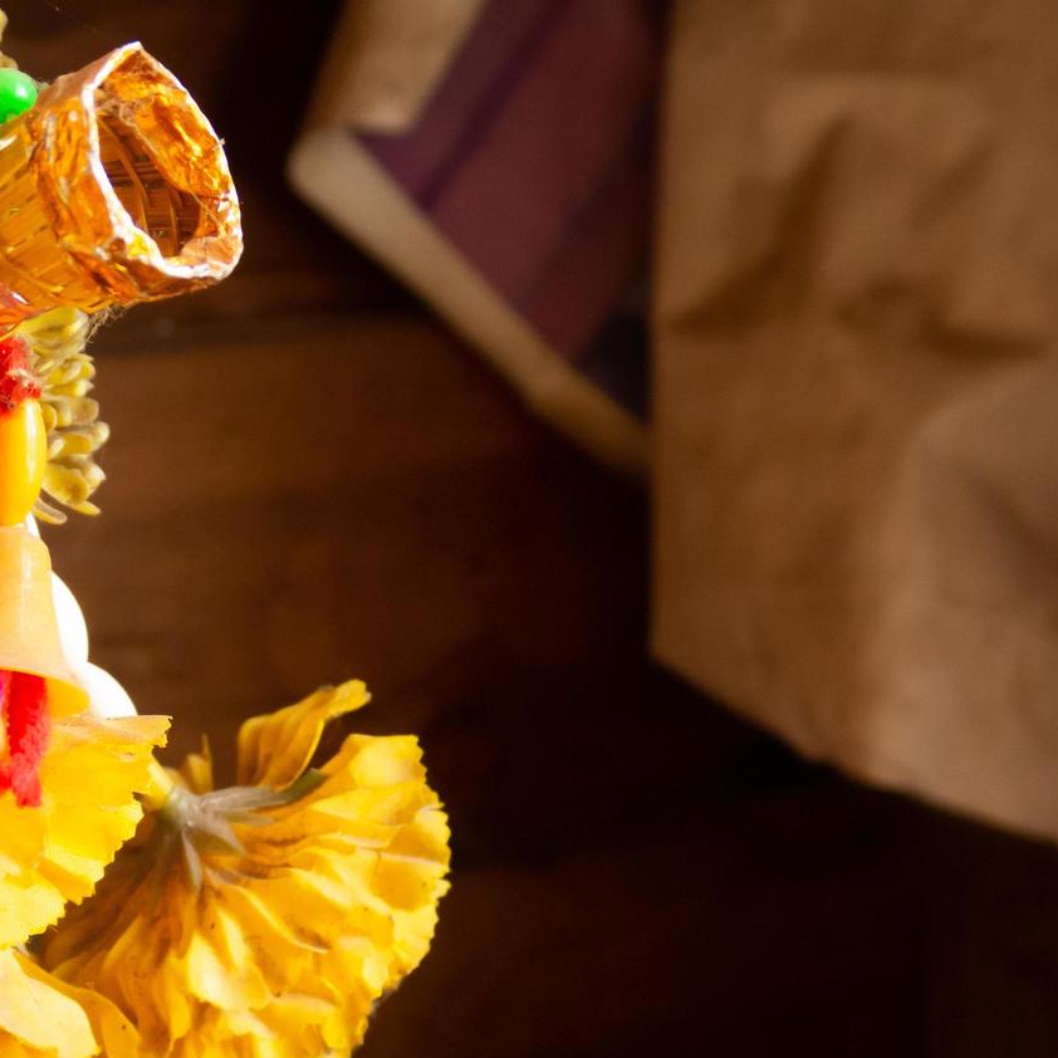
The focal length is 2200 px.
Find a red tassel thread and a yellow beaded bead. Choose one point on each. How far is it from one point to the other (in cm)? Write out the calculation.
Red tassel thread: pixel (23, 740), depth ≈ 26.5 cm
Yellow beaded bead: pixel (14, 464), depth ≈ 27.2 cm
Gap across the image ≈ 3.4 cm
Depth gap = 27.2 - 26.5 = 0.7 cm
Straight-line distance = √(gap across the image² + depth gap²) = √(3.4² + 0.7²) = 3.5 cm
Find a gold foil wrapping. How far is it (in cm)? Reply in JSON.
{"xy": [109, 191], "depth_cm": 23.4}
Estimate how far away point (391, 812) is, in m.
0.32
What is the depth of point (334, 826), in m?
0.31
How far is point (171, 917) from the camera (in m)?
0.31
